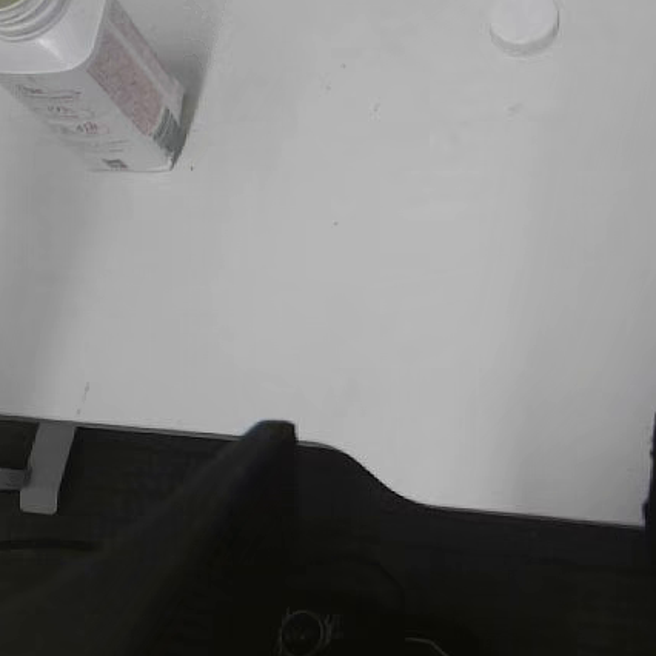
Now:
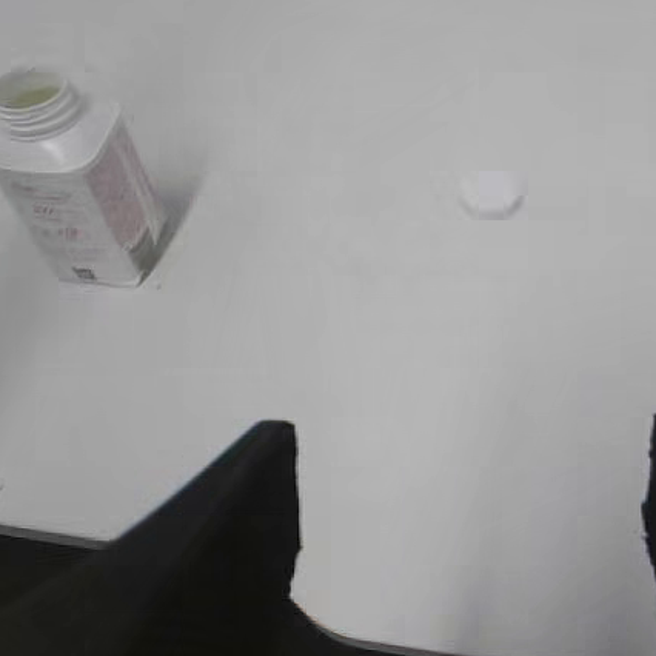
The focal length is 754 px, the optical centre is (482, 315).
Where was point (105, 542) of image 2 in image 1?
[189, 432]
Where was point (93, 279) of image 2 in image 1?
[125, 168]
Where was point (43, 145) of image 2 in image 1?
[38, 43]
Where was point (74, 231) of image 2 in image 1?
[94, 126]
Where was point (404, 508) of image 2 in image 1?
[461, 384]
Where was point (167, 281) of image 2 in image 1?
[197, 161]
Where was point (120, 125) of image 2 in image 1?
[112, 3]
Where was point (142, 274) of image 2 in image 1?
[172, 157]
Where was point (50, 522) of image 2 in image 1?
[136, 418]
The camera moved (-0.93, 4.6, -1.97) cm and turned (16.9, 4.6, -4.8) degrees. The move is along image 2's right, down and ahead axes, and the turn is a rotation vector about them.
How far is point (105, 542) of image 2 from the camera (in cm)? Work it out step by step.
Match in image 1: (189, 432)
Lens distortion: small
With the camera's turn undone = (189, 432) rotated by (-16.9, -4.6, 4.8) degrees = (65, 655)
Disparity in y = 655 - 542 = 113 px
Pixels from centre = 655 - 315 = 340 px
Depth = (focal length * move down - pixels from centre * move ahead) / disparity = (754 * 4.6 - 340 * (-1.97)) / 113 = (3468.4 - (-669.8)) / 113 = 4138.2 / 113 = 36.6 cm
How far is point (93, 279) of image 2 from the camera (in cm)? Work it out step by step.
Match in image 1: (125, 168)
Lens distortion: small
With the camera's turn undone = (125, 168) rotated by (-16.9, -4.6, 4.8) degrees = (60, 358)
Disparity in y = 358 - 279 = 79 px
Pixels from centre = 358 - 315 = 43 px
Depth = (focal length * move down - pixels from centre * move ahead) / disparity = (754 * 4.6 - 43 * (-1.97)) / 79 = (3468.4 - (-84.71)) / 79 = 3553.11 / 79 = 45.0 cm
